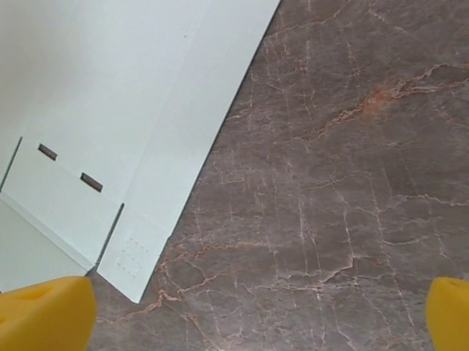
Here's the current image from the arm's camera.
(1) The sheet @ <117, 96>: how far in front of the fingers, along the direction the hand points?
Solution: 15.0 centimeters
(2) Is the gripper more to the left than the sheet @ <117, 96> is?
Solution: no
